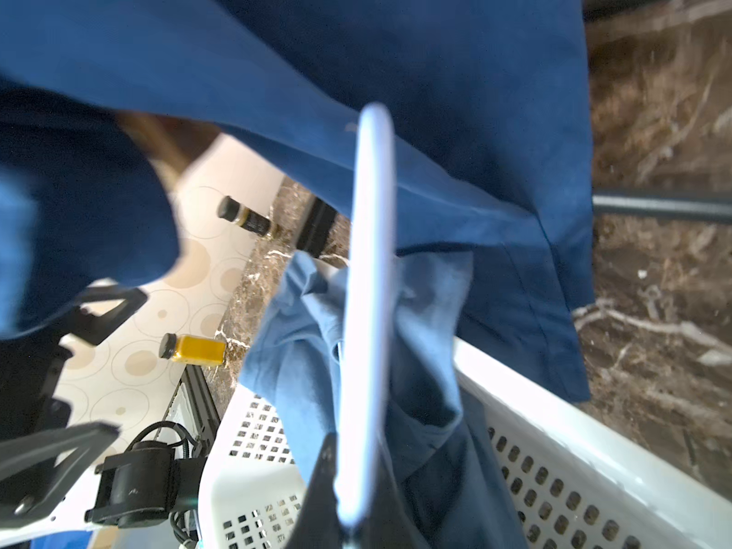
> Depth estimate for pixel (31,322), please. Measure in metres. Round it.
about 0.10 metres
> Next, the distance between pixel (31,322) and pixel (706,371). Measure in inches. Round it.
about 13 inches
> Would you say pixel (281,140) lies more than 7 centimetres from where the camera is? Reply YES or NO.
YES
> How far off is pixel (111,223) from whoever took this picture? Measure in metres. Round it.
about 0.11 metres
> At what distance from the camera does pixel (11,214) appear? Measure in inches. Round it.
about 3 inches
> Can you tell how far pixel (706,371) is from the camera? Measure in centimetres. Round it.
about 18 centimetres
